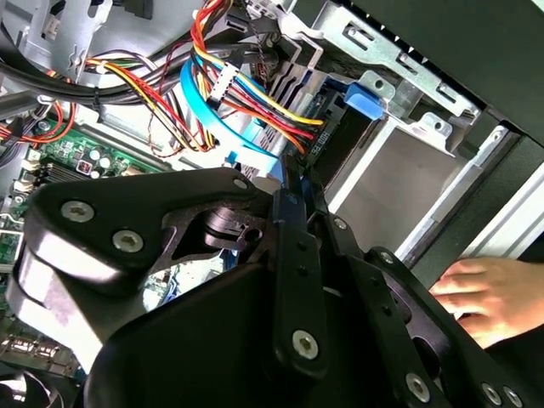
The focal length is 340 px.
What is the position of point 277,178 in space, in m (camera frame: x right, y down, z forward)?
(0.003, -0.011, 0.161)

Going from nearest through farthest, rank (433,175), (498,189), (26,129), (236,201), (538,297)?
(236,201) → (498,189) → (433,175) → (26,129) → (538,297)

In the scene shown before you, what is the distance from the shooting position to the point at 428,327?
0.322ft

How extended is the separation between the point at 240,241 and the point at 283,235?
2.5 cm

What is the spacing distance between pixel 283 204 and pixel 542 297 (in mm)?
410

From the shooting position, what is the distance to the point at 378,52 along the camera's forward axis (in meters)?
0.129

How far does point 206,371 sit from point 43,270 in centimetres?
4.0

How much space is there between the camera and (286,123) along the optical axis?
0.150m

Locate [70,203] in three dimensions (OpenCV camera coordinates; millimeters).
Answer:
(-44, 0, 72)

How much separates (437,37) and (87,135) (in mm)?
268

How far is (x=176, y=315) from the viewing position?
0.221 ft

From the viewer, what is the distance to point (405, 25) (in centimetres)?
12.2

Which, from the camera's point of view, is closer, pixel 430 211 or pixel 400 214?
pixel 430 211

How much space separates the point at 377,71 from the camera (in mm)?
144

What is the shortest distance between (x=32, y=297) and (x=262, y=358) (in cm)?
5.3

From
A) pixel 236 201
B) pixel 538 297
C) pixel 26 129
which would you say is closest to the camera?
pixel 236 201

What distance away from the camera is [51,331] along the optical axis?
0.074m

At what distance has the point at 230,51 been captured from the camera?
212 millimetres

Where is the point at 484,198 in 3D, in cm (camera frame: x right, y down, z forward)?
(10.0, -0.2, 15.6)

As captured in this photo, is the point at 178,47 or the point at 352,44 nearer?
the point at 352,44

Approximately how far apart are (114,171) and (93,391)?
0.882ft

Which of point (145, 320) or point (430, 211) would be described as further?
point (430, 211)

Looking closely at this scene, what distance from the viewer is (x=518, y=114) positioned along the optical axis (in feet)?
0.462
